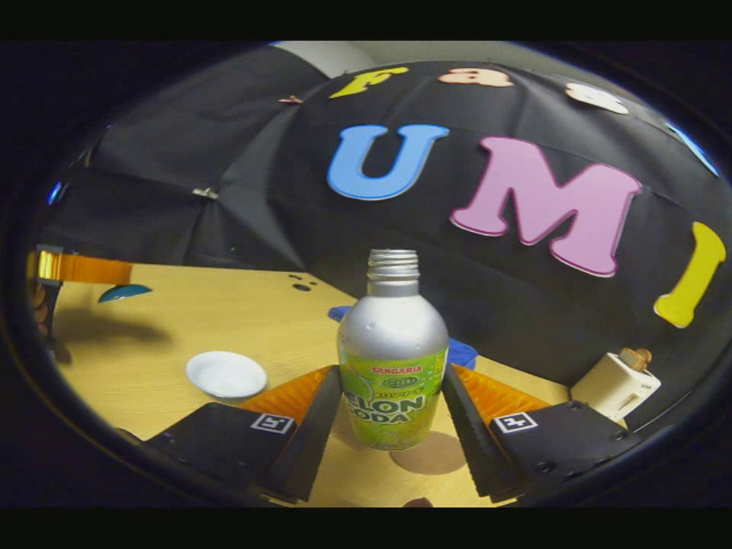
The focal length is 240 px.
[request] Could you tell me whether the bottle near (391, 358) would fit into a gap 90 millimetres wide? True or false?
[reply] True
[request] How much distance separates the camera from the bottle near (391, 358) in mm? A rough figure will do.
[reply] 104 millimetres
